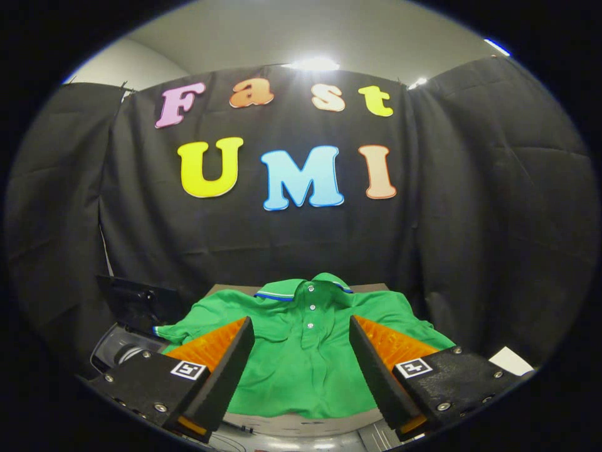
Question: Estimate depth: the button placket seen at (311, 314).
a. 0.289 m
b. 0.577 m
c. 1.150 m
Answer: a. 0.289 m

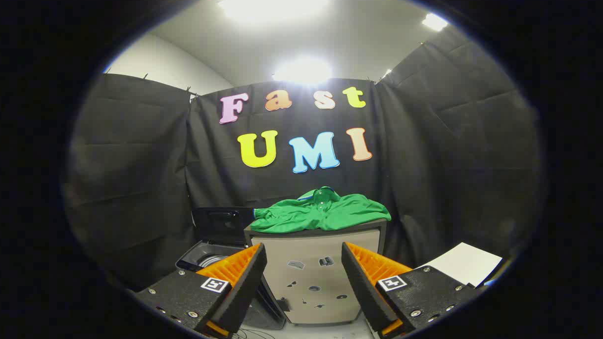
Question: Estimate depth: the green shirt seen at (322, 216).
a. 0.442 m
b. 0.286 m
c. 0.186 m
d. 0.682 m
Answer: a. 0.442 m

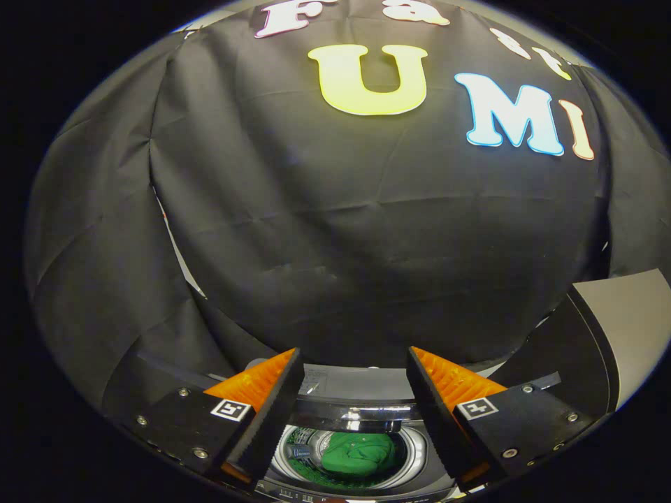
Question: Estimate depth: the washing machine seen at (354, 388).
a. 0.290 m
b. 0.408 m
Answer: a. 0.290 m

